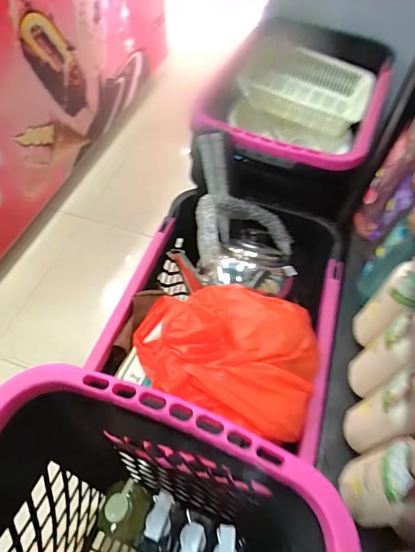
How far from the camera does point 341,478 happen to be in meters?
0.493

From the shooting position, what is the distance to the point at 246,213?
0.787m

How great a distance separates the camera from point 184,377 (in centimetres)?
54.0

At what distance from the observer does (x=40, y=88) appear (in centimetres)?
116.8

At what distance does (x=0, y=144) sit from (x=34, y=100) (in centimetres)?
18.1

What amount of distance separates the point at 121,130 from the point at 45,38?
61.3cm

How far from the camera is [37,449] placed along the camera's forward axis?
1.691 feet

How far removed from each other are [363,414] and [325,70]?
86.9 cm

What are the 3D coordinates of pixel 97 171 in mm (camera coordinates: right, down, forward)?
(-462, -440, 1593)

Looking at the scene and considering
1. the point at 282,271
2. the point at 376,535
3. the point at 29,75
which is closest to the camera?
the point at 376,535

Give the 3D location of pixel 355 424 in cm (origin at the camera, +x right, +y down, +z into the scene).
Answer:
(20.1, 20.1, 51.2)

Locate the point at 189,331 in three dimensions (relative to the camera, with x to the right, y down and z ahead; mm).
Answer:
(-27, 84, 567)

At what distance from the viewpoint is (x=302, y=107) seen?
928 mm

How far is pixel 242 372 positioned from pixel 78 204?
1.233m

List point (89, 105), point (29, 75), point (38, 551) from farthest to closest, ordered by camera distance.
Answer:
point (89, 105) → point (29, 75) → point (38, 551)

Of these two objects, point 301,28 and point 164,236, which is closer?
point 164,236

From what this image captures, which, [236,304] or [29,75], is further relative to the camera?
[29,75]

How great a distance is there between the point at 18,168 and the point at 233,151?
2.583ft

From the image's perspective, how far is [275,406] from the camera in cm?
54.3

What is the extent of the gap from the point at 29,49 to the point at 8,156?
309 mm

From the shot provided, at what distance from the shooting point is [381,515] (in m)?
0.430

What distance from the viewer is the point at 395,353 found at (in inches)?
18.13

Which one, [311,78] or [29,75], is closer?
[311,78]
